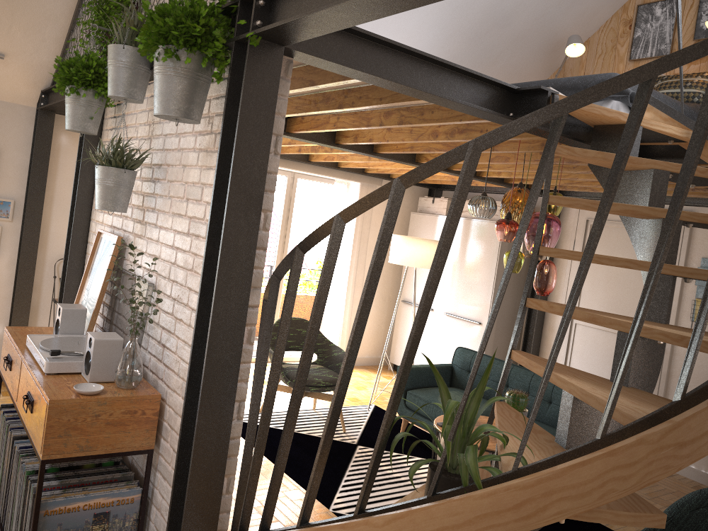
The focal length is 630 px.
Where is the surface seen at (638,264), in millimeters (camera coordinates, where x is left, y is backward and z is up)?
(-1117, -2457, 5)

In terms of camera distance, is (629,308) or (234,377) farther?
(629,308)

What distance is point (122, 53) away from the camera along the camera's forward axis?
2.80 meters

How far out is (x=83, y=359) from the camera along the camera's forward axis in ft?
8.95

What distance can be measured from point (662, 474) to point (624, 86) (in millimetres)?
1053

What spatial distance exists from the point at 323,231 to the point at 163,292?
1027mm

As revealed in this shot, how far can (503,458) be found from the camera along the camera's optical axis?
2.01 m

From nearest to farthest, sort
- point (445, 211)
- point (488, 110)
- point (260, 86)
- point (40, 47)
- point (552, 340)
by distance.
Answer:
point (260, 86) < point (488, 110) < point (40, 47) < point (552, 340) < point (445, 211)

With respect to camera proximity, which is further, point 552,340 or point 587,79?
point 552,340

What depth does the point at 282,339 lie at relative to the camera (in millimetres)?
2300

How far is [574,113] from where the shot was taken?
9.63 ft

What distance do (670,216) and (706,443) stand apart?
628 mm

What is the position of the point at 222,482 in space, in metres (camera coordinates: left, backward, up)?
(0.46, -2.24, -0.76)

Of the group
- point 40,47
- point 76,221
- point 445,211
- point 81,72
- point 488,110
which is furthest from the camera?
point 445,211

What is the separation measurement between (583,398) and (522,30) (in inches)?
197

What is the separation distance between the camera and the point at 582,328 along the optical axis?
252 inches

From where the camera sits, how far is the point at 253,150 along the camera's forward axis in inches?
83.8

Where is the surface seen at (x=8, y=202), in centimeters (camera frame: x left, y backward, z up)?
(298, -541, 54)

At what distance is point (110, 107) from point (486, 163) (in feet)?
9.04

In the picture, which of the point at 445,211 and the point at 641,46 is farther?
the point at 445,211

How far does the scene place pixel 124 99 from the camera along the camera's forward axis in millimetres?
2899

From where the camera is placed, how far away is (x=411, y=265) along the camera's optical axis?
5916 mm

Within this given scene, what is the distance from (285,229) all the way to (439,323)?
6.85ft
